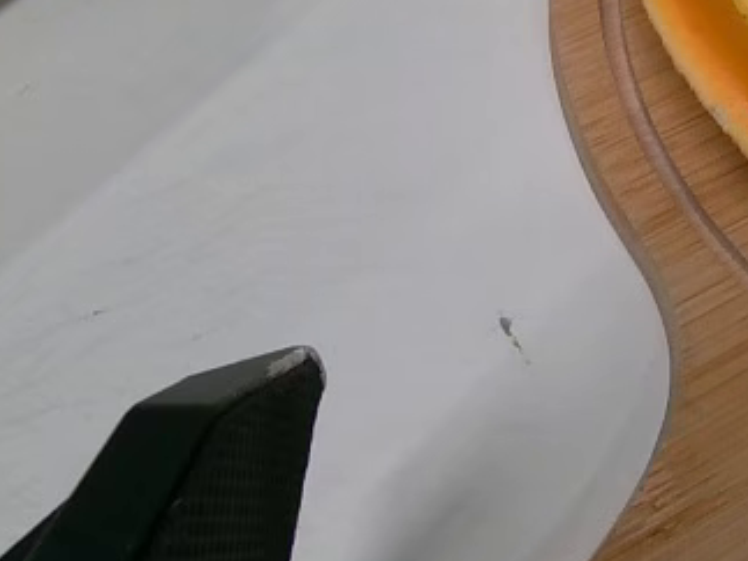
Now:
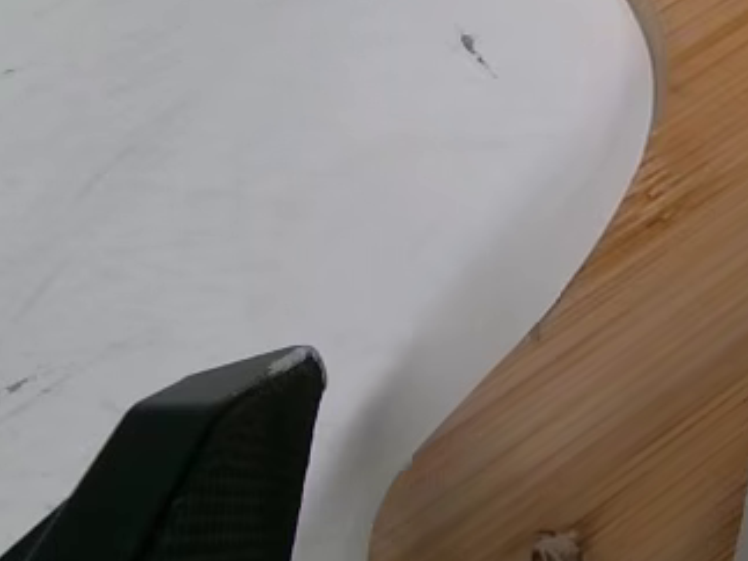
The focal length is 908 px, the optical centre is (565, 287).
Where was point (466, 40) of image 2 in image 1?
[504, 322]
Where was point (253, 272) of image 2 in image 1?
hidden
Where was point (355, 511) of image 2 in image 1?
out of view
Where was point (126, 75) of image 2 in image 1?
[195, 328]
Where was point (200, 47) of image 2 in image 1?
[264, 308]
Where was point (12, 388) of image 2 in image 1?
out of view
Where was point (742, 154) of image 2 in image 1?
[744, 469]
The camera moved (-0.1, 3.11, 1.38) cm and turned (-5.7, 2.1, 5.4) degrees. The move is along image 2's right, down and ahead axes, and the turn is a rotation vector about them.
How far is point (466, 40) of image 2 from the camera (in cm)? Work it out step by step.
Same point in image 1: (504, 322)
Lens distortion: small
Without the rotation = (504, 322) rotated by (5.7, -2.1, -5.4) degrees = (470, 239)
Disparity in y = 239 - 40 = 199 px
Pixels from centre = 239 - 287 = -48 px
Depth = (focal length * move down - pixels from centre * move ahead) / disparity = (908 * 3.11 - (-48) * 1.38) / 199 = (2823.88 - (-66.24)) / 199 = 2890.12 / 199 = 14.5 cm
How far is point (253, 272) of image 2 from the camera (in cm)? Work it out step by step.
Same point in image 1: hidden, so can't triangulate
Depth by eye: about 13.3 cm
